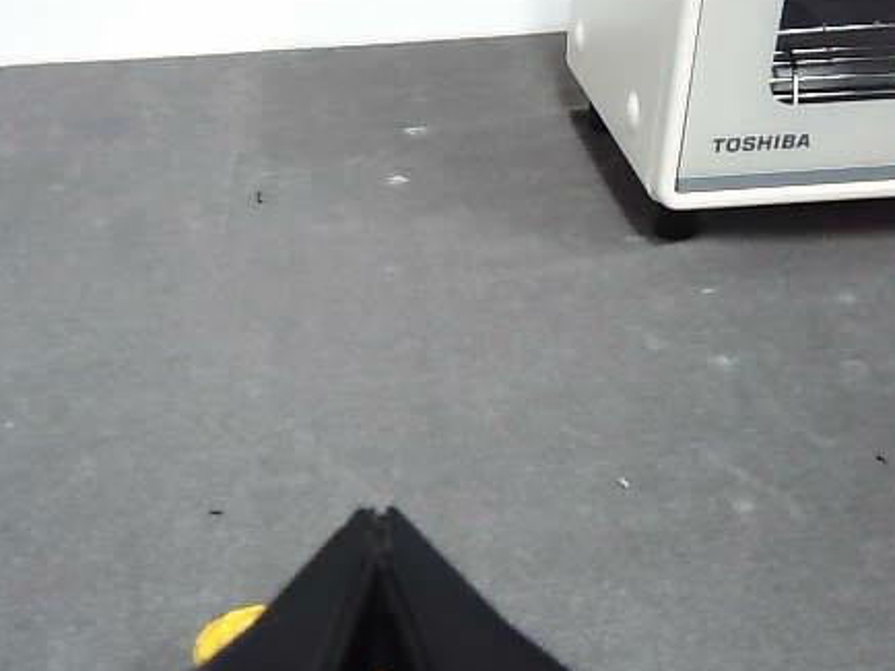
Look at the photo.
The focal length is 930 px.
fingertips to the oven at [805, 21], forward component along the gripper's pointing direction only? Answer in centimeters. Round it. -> 28
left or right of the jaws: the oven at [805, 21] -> right
